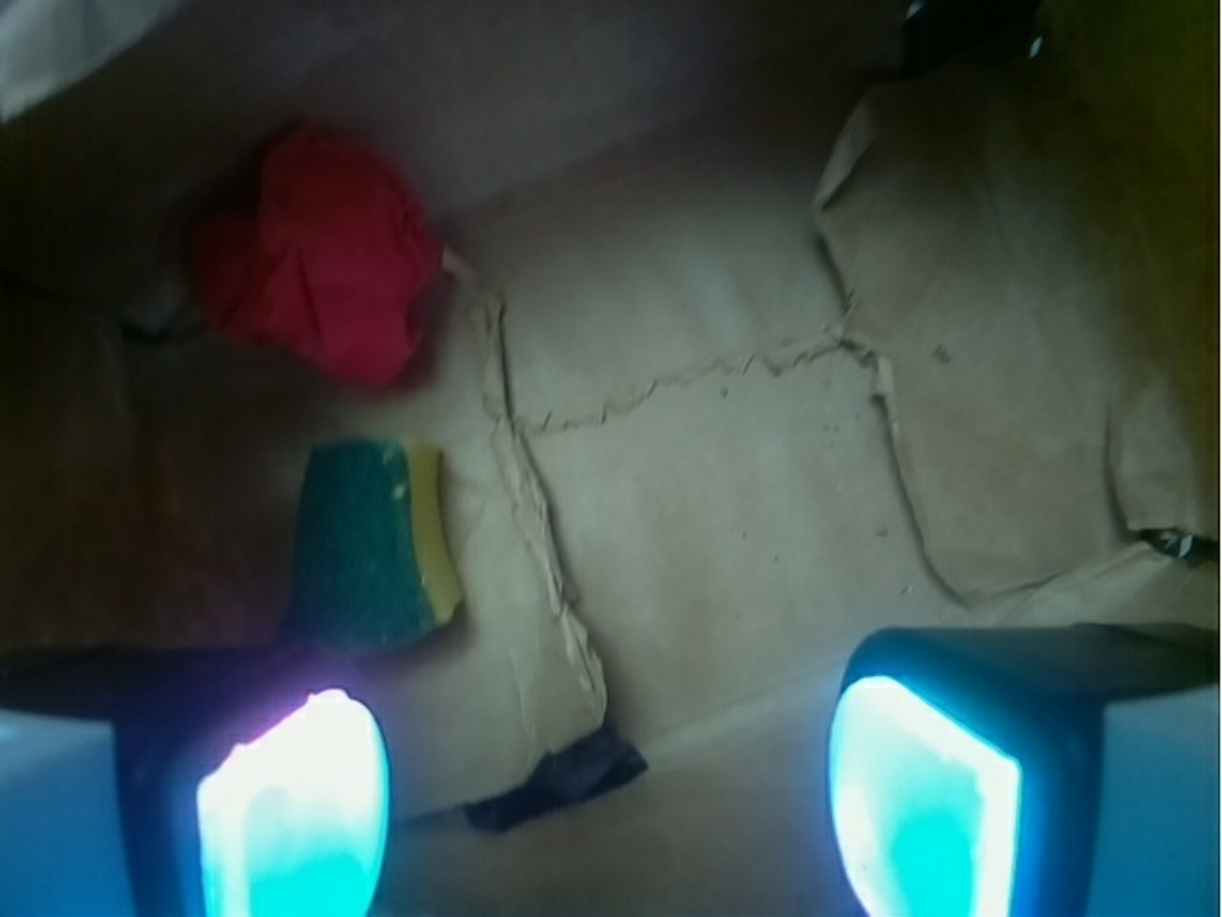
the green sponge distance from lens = 14.9cm
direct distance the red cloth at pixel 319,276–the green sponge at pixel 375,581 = 7.1cm
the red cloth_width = 4.8cm
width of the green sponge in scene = 3.8cm
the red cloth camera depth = 13.8cm
